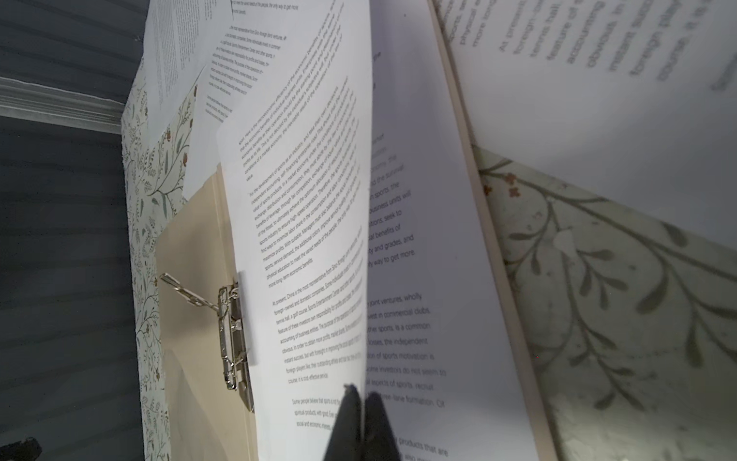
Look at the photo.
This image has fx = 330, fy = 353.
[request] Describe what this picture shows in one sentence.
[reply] A dark gripper is at a curved printed page over a tan folder with a metal clip, with more printed pages lying around it on a pale surface patterned with leafy branches.
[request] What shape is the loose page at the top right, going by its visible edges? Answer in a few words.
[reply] Flat with straight edges
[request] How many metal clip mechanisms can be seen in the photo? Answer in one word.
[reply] One
[request] How far off is the sheet near column 308, row 195 from whoever took this picture? Answer in centimetres. Number only.
[reply] 20.8
